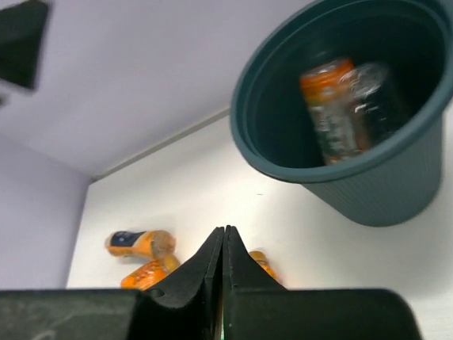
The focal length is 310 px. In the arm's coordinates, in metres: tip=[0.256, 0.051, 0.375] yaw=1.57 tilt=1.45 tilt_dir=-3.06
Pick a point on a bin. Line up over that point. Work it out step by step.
Bin: pixel (394, 183)
Going straight down, the gripper lands at: (392, 324)
Error right in the image ≈ 0.064 m
Error up in the image ≈ 0.104 m
Image right, in the arm's axes = (cos(yaw), sin(yaw)) = (cos(1.57), sin(1.57)) = (0.001, 1.000)
Image up, in the arm's axes = (-sin(yaw), cos(yaw)) = (-1.000, 0.001)
Move = error right × image right + error up × image up = 0.064 × (0.001, 1.000) + 0.104 × (-1.000, 0.001) = (-0.104, 0.064) m
Target = tip + move = (0.256, 0.051) + (-0.104, 0.064) = (0.152, 0.115) m
Length of the move = √((-0.104)² + 0.064²) = 0.122 m
Lined up already (within 0.02 m)? 0.122 ≥ 0.02, so no
